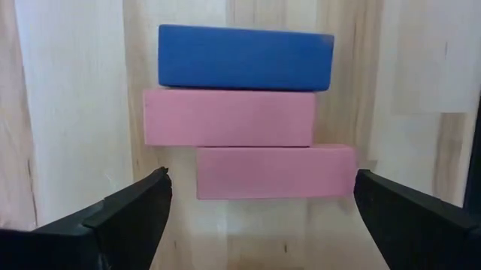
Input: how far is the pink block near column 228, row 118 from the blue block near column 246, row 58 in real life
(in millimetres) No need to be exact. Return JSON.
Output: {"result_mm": 27}
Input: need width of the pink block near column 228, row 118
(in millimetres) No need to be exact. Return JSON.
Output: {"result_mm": 24}
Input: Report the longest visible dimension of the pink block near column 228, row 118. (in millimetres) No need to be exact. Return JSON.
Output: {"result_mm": 74}
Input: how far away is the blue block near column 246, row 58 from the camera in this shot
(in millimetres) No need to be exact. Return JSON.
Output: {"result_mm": 103}
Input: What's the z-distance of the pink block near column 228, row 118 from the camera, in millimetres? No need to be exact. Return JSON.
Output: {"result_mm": 105}
